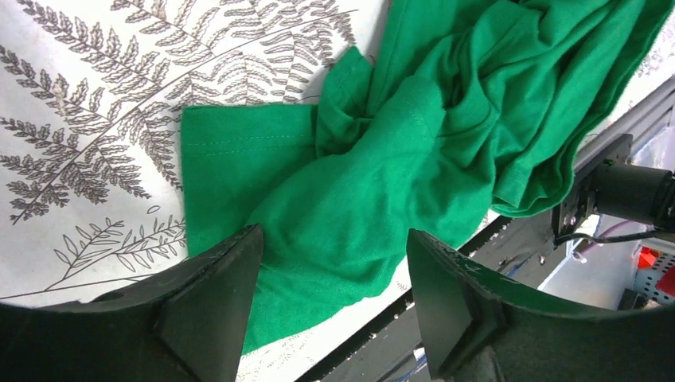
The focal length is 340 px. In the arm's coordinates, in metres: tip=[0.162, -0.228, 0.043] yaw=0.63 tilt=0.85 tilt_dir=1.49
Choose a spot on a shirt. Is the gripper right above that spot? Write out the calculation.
Shirt: pixel (382, 159)
Spot straight below the gripper: (319, 230)
Error right in the image ≈ 0.032 m
Error up in the image ≈ 0.031 m
Image right, in the arm's axes = (cos(yaw), sin(yaw)) = (cos(0.63), sin(0.63)) = (0.808, 0.589)
Image up, in the arm's axes = (-sin(yaw), cos(yaw)) = (-0.589, 0.808)
Move = error right × image right + error up × image up = 0.032 × (0.808, 0.589) + 0.031 × (-0.589, 0.808) = (0.008, 0.044) m
New position = tip + move = (0.162, -0.228) + (0.008, 0.044) = (0.170, -0.184) m
Distance to move = √(0.008² + 0.044²) = 0.045 m
Lined up (within 0.02 m)? 0.045 ≥ 0.02, so no
